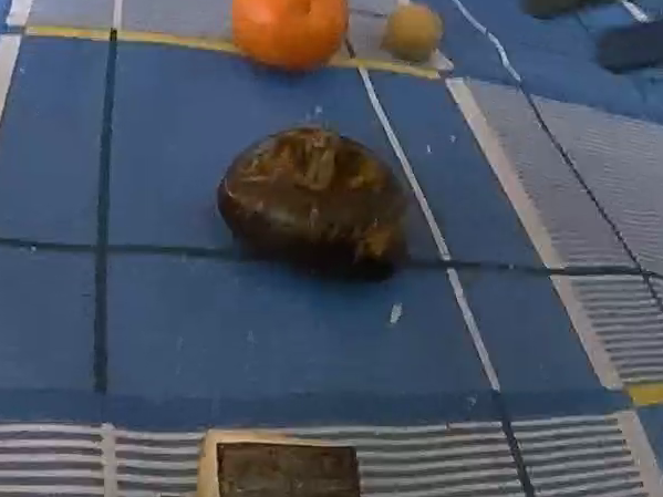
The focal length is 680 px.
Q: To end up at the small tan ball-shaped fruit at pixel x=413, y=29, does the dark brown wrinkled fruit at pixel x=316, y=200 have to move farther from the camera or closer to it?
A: Farther
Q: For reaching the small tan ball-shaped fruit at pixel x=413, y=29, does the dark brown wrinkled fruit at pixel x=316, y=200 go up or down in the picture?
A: Up
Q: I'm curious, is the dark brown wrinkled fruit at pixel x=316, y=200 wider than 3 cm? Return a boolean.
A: True
